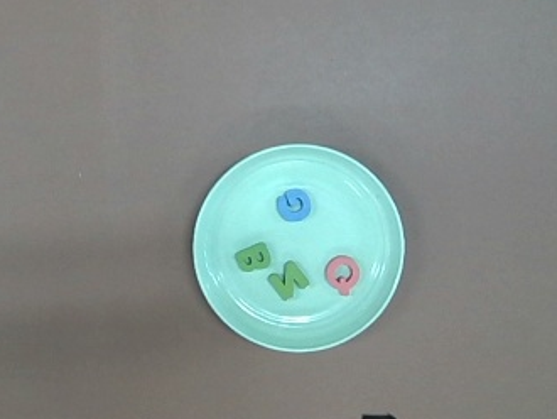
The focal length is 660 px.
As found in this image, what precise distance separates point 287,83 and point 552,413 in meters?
0.413

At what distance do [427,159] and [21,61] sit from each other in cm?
40.6

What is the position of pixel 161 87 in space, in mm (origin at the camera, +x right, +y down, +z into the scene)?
(-114, -119, 622)

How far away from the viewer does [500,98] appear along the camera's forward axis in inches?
25.06

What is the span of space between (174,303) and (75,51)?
10.47 inches

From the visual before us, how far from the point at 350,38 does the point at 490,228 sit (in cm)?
22.7

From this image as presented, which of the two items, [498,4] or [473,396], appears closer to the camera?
[498,4]

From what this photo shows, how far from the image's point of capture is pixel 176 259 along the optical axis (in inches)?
25.28

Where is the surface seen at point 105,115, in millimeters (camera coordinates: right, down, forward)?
(-169, -92, 623)

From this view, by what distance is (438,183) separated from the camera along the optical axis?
643 mm

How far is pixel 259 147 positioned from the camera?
63.4 centimetres

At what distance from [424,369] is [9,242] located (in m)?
0.431

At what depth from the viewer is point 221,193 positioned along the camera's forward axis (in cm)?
62.1

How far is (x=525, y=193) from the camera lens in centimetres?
64.7

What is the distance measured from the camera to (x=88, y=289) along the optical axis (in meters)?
0.642

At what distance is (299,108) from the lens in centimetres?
63.1

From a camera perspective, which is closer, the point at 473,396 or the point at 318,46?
the point at 318,46

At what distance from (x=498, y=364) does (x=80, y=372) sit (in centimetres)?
41.5

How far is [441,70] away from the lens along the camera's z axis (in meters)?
0.631

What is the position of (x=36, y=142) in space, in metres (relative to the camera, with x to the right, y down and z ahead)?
(-0.239, -0.066, 0.623)
